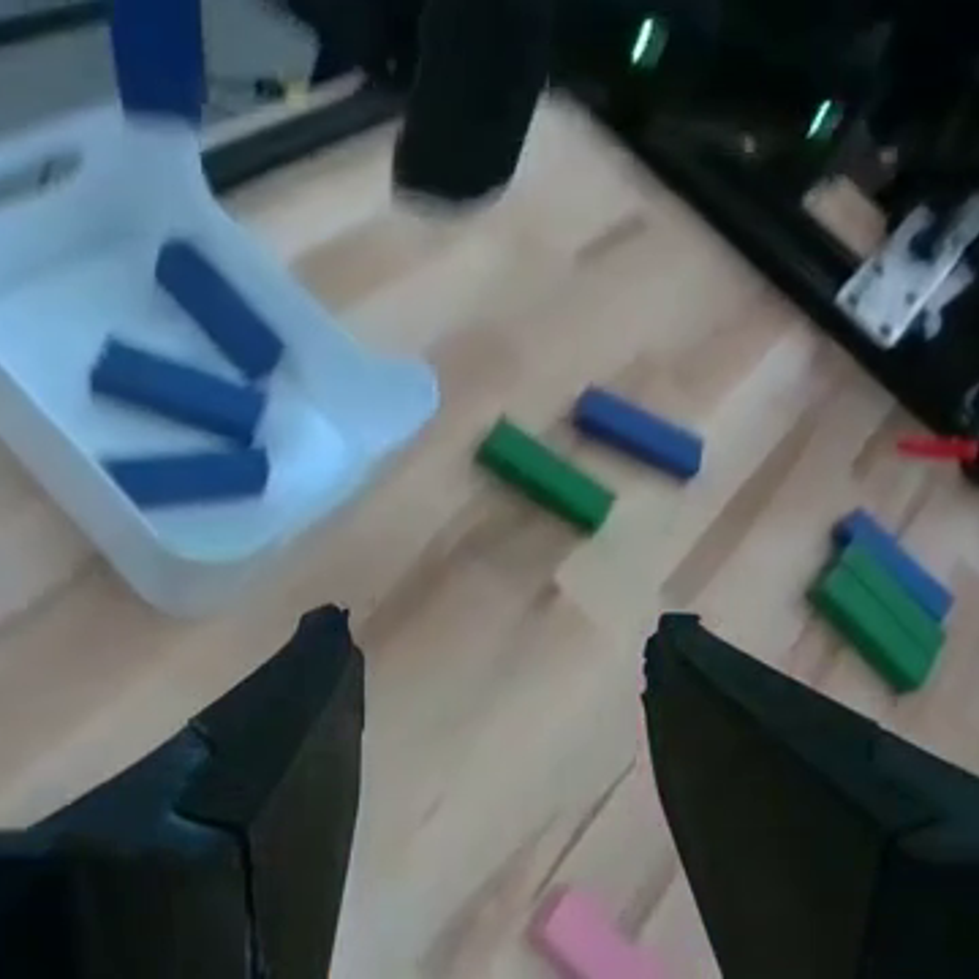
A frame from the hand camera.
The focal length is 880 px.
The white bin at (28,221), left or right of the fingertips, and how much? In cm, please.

Around 18.5 centimeters to the left.

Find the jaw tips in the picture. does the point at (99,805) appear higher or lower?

The point at (99,805) is lower in the picture.

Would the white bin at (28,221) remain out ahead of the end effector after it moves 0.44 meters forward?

nope

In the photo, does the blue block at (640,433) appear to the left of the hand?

nope

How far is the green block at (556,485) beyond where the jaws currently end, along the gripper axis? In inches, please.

Approx. 12.9 inches.

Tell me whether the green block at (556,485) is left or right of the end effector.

Hmm, right.

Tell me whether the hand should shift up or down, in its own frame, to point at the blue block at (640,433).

For pointing at the blue block at (640,433), the required vertical shift in the end effector's frame is down.

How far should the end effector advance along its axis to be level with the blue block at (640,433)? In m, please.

Approx. 0.374 meters.

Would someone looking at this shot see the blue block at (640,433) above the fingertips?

Yep.

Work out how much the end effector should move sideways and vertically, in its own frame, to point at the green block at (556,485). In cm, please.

Move the gripper 5.4 centimeters to the right and 9.2 centimeters down.

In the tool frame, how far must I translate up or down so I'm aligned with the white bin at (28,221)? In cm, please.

In the tool frame, the vertical correction needed to align with the white bin at (28,221) is 3.8 centimeters up.

